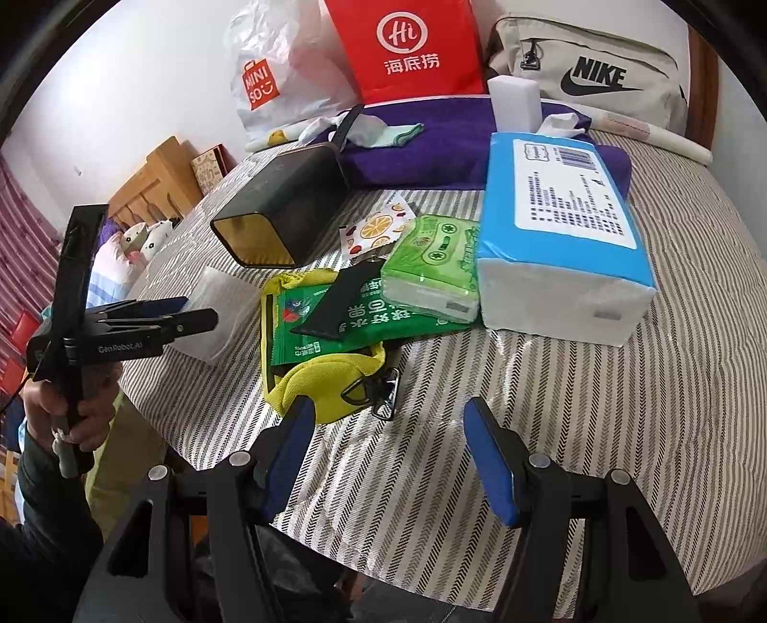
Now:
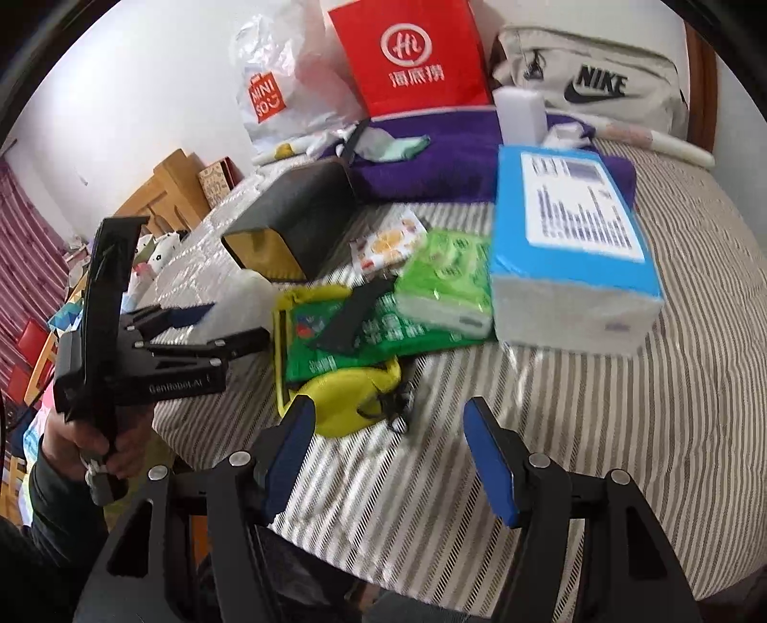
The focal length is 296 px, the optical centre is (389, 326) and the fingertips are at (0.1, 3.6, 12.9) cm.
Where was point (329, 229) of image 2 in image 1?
[318, 215]
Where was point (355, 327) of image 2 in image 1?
[341, 312]
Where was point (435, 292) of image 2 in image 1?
[421, 277]
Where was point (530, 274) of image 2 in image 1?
[518, 259]
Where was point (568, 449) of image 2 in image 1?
[556, 439]
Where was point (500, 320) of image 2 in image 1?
[487, 306]
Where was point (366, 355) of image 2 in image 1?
[351, 340]
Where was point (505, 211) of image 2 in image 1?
[494, 196]
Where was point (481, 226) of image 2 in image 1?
[471, 211]
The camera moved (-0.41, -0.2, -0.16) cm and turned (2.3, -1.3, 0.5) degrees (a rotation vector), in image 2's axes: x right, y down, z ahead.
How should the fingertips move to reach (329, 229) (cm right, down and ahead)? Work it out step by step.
Same point in image 1: (318, 215)
Lens distortion: small
Without the rotation = (318, 215) rotated by (-2.3, 1.3, -0.5) degrees = (325, 229)
Disparity in x = 325 − 329 = -4 px, too small to triangulate
Estimated depth ≈ 25.2 cm
Right of the camera ≈ -5.4 cm
Down from the camera ≈ -8.7 cm
From the fingertips = (right, down, depth) − fingertips = (-5.4, -8.7, 25.2) − (0.1, 3.6, 12.9) = (-5.5, -12.3, 12.3) cm
Between the fingers? no
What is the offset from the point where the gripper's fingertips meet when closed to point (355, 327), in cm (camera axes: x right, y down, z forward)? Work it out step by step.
Same point in image 1: (341, 312)
Lens distortion: small
Without the rotation = (341, 312) rotated by (-2.3, 1.3, -0.5) degrees = (348, 324)
Disparity in x = 348 − 355 = -7 px, too small to triangulate
Estimated depth ≈ 15.9 cm
Right of the camera = (x − centre x) × depth ÷ focal length = (355 − 389) × 15.9 ÷ 296 = -1.8 cm
Down from the camera = (y − centre y) × depth ÷ focal length = (327 − 326) × 15.9 ÷ 296 = 0.1 cm
From the fingertips = (right, down, depth) − fingertips = (-1.8, 0.1, 15.9) − (0.1, 3.6, 12.9) = (-1.9, -3.5, 3.0) cm
Between the fingers? no
